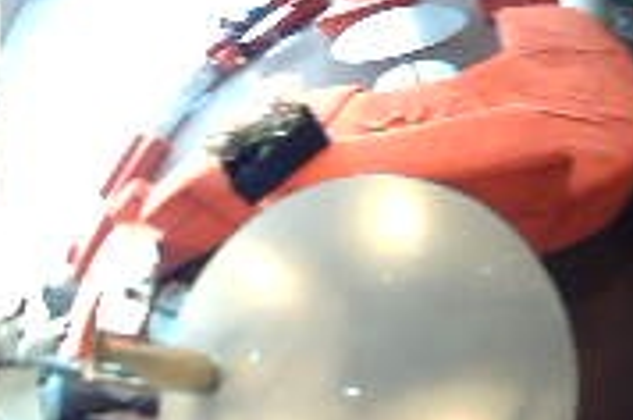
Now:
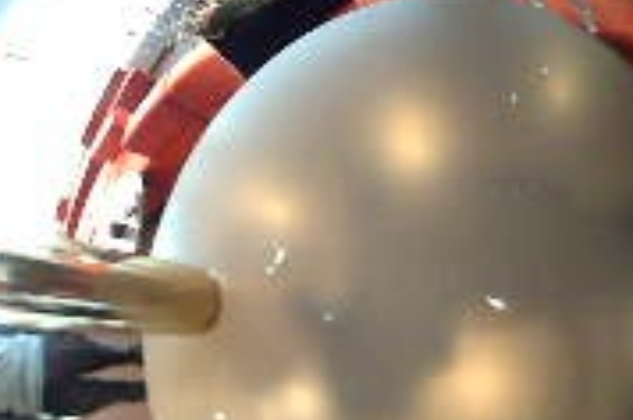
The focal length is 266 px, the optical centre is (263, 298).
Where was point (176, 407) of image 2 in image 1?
out of view
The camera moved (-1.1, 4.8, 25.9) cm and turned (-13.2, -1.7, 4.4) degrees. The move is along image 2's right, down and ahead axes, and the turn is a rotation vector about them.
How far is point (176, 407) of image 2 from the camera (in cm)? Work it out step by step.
In image 1: out of view, so can't triangulate
Depth ≈ 42.0 cm
